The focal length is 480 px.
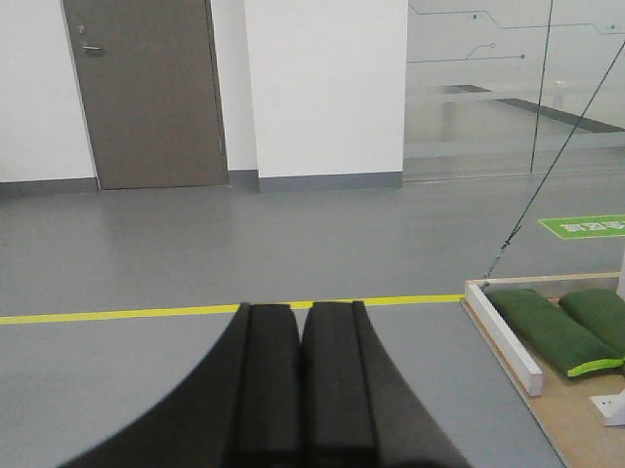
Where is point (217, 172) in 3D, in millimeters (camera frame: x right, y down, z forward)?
(-580, -285, 3417)

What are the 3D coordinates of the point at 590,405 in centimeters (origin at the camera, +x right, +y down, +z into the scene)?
(78.0, 51.8, 130.0)

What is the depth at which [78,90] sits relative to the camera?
3216mm

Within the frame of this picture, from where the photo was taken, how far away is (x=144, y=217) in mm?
2897

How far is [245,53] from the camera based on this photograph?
3150 millimetres

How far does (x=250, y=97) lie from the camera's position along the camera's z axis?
324.5cm

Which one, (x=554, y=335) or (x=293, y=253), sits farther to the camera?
(x=293, y=253)

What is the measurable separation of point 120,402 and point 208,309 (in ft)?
1.712

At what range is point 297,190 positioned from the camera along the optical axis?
3.225 meters

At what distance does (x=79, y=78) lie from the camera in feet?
10.469

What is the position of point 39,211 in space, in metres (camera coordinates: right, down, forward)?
(-1.647, -0.007, 3.095)

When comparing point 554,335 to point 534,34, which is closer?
point 554,335

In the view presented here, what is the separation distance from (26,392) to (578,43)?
3.426m

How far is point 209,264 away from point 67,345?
71.1cm

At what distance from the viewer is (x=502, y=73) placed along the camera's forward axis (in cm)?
310.2

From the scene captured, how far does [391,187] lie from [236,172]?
1079 millimetres

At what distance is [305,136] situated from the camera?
3104 millimetres

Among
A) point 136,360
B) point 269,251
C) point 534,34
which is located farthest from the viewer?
point 534,34

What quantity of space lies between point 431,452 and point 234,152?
11.007ft

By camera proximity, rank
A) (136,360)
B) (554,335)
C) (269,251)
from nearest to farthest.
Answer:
(554,335), (136,360), (269,251)

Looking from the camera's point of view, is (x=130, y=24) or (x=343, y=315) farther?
(x=130, y=24)

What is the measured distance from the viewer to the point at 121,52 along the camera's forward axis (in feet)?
10.294

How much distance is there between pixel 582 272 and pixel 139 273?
6.306 feet
